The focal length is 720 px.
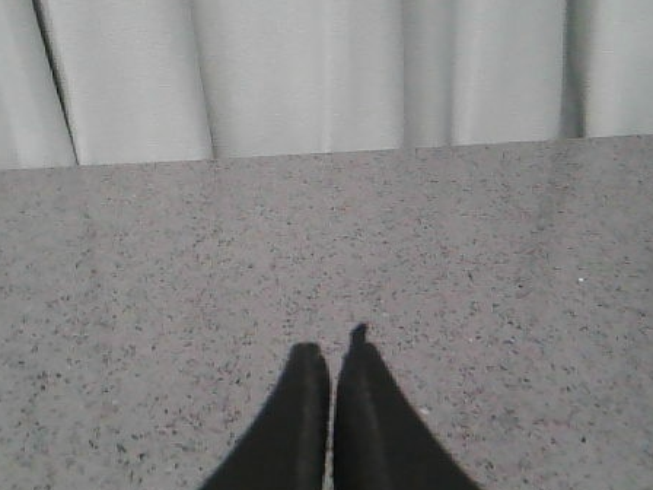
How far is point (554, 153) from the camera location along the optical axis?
0.573 m

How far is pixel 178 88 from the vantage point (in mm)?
548

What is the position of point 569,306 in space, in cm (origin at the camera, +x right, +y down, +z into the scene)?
(13.5, 3.4, 40.4)

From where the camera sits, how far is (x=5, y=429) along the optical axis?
0.339 meters

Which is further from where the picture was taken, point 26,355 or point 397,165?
point 397,165

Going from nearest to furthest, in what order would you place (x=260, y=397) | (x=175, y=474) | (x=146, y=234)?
1. (x=175, y=474)
2. (x=260, y=397)
3. (x=146, y=234)

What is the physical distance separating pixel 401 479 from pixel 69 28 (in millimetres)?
509

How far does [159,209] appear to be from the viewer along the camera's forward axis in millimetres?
509

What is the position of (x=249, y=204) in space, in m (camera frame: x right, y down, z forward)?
(-0.054, -0.029, 0.510)

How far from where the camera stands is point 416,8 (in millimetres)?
555

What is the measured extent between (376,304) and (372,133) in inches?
8.26

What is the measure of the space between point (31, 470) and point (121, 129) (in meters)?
0.307

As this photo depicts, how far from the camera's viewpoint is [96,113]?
550mm

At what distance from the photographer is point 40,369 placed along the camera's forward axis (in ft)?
1.217

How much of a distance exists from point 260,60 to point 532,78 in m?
0.221

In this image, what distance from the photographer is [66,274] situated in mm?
442

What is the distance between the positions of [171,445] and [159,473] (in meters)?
0.015

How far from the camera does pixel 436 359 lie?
1.215 feet

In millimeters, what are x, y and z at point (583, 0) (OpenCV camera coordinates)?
(207, -196, 566)

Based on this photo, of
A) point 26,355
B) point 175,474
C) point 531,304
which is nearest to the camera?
point 175,474

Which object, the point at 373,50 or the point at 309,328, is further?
the point at 373,50

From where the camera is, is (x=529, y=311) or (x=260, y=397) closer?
(x=260, y=397)

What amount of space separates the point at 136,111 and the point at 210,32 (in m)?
0.085
